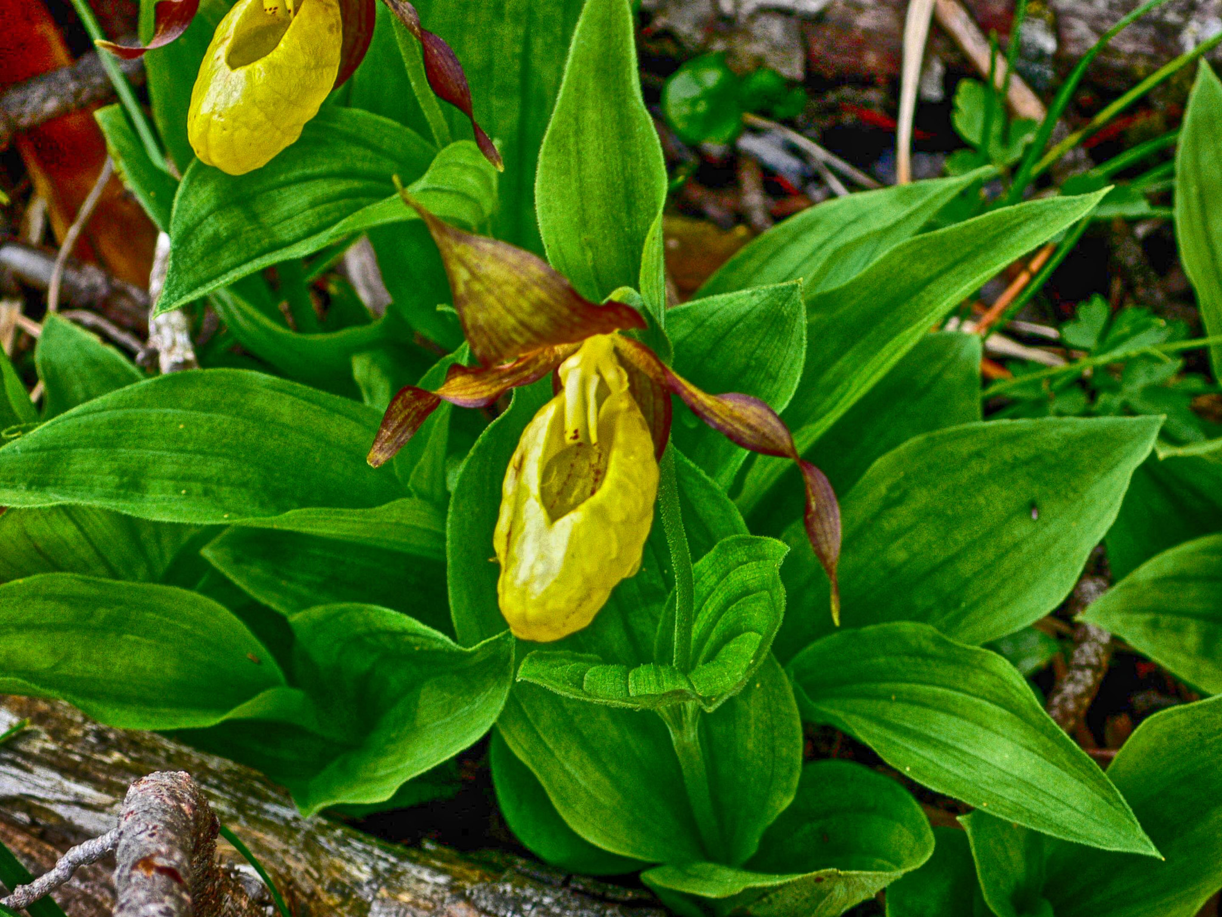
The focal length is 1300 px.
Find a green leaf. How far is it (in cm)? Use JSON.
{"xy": [974, 527], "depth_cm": 18.7}
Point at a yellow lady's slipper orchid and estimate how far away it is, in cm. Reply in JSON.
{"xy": [578, 434], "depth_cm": 14.5}
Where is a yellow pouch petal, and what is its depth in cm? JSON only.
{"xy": [574, 500], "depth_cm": 14.8}
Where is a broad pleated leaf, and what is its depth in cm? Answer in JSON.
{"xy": [962, 729], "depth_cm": 17.3}
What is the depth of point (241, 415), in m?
0.183
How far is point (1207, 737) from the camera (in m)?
0.172
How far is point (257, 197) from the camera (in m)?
0.186
